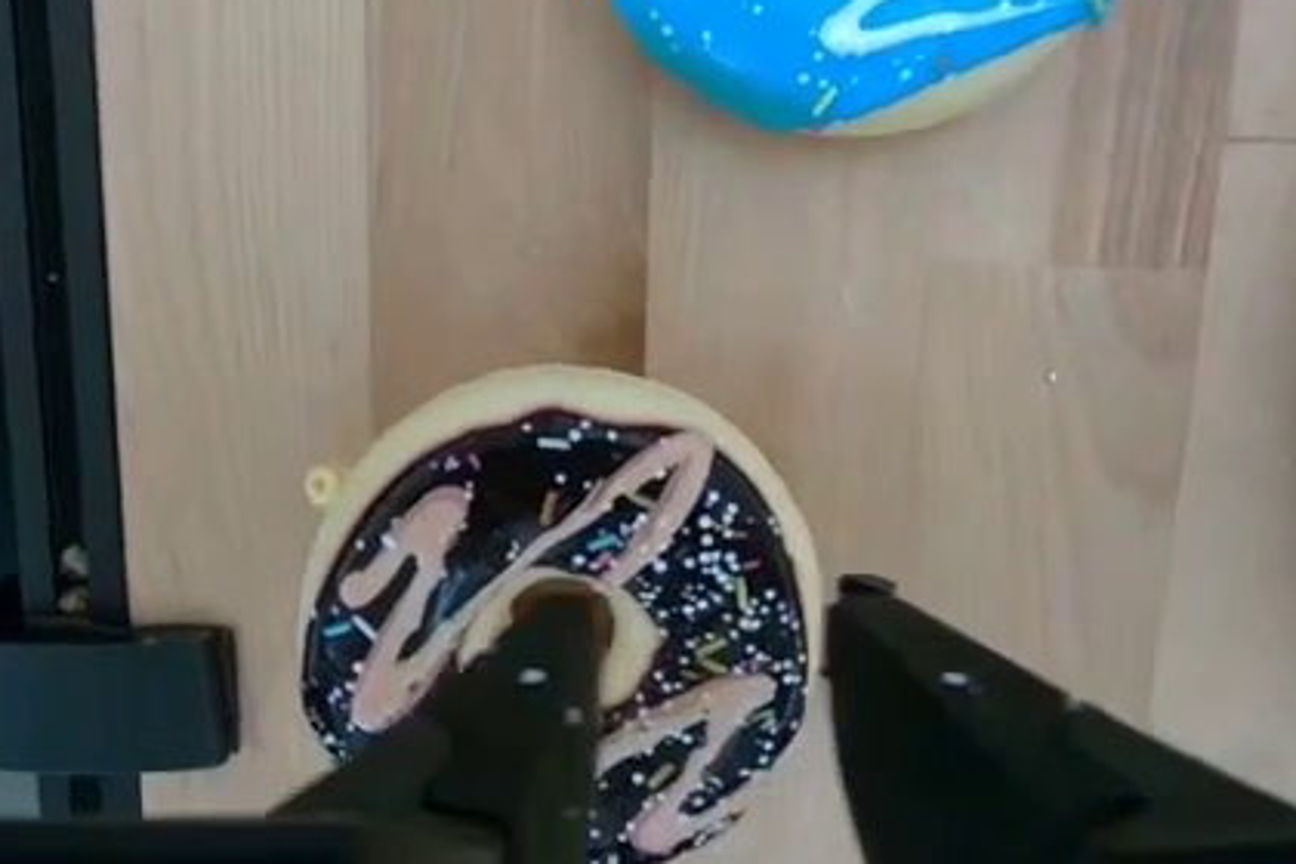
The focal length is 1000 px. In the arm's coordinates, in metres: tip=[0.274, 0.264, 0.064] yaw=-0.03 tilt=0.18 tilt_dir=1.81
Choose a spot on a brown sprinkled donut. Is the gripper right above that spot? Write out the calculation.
Brown sprinkled donut: pixel (711, 600)
Spot straight below the gripper: (703, 522)
Gap right in the image: about 0.001 m
Gap up in the image: about -0.012 m
Image right, in the arm's axes = (cos(yaw), sin(yaw)) = (cos(-0.03), sin(-0.03)) = (1.000, -0.030)
Image up, in the arm's axes = (-sin(yaw), cos(yaw)) = (0.030, 1.000)
Move = gap right * image right + gap up * image up = 0.001 * (1.000, -0.030) + (-0.012) * (0.030, 1.000) = (0.001, -0.012) m
New position = tip + move = (0.274, 0.264) + (0.001, -0.012) = (0.275, 0.252) m
Length of the move = sqrt(0.001^2 + (-0.012)^2) = 0.012 m
Lined up (within 0.02 m)? 0.012 < 0.02, so yes
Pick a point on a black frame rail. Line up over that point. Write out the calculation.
Black frame rail: pixel (29, 347)
Spot straight below the gripper: (703, 522)
Gap right in the image: about -0.116 m
Gap up in the image: about 0.023 m
Image right, in the arm's axes = (cos(yaw), sin(yaw)) = (cos(-0.03), sin(-0.03)) = (1.000, -0.030)
Image up, in the arm's axes = (-sin(yaw), cos(yaw)) = (0.030, 1.000)
Move = gap right * image right + gap up * image up = -0.116 * (1.000, -0.030) + 0.023 * (0.030, 1.000) = (-0.115, 0.026) m
New position = tip + move = (0.274, 0.264) + (-0.115, 0.026) = (0.159, 0.290) m
Length of the move = sqrt((-0.115)^2 + 0.026^2) = 0.118 m
Lined up already (within 0.02 m)? 0.118 >= 0.02, so no
